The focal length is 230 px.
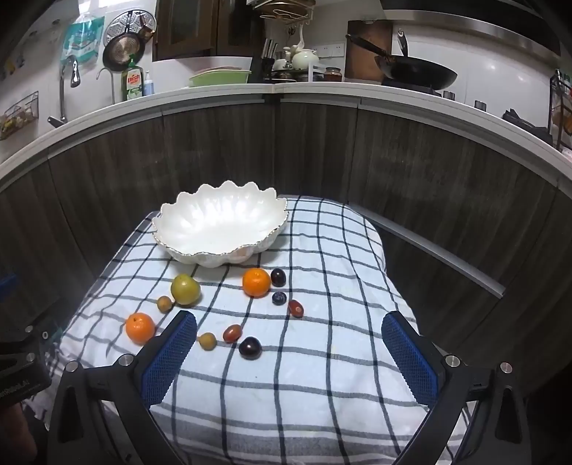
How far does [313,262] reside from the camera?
408mm

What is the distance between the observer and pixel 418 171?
49.9 centimetres

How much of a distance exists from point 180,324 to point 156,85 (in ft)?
4.157

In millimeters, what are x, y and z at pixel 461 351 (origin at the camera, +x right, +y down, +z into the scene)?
(593, 392, 504)

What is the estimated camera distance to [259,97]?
0.752 meters

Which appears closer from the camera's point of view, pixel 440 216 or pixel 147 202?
pixel 440 216

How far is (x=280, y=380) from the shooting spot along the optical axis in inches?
8.80

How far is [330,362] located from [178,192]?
2.310 ft

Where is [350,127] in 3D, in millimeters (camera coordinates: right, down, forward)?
(192, -315, 605)

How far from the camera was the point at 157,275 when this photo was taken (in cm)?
36.6

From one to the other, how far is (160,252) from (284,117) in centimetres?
66.0

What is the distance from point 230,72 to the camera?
33.06 inches

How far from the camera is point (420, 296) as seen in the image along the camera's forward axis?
23.85 inches

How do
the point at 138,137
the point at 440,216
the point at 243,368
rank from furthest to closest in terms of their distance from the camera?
1. the point at 138,137
2. the point at 440,216
3. the point at 243,368

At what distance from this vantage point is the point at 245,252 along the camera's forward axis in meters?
0.351

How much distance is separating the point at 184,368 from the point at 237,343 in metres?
0.081

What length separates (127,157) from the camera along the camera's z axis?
20.99 inches

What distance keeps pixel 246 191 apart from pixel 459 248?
1.906 feet

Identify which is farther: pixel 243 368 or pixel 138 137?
pixel 138 137

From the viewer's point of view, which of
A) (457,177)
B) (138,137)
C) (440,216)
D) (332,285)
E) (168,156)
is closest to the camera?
(332,285)

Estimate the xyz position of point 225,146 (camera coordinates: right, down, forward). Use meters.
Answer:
(-0.220, -0.316, 0.761)

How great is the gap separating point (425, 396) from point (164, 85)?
1356 millimetres
